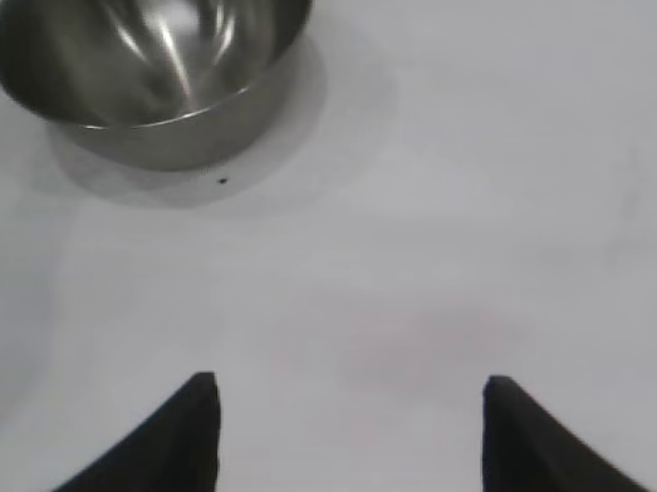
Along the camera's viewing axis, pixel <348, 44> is 48.3 cm out.
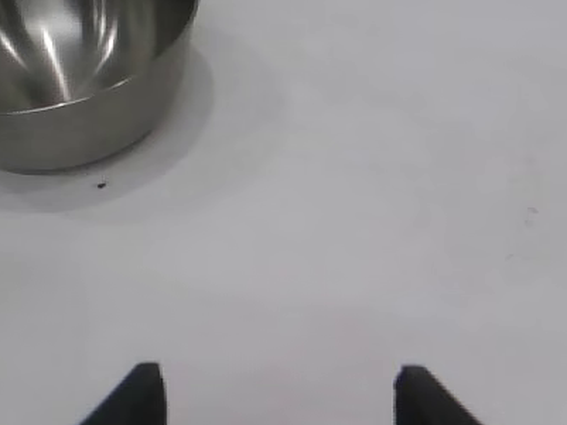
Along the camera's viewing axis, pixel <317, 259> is 40.0 cm out.
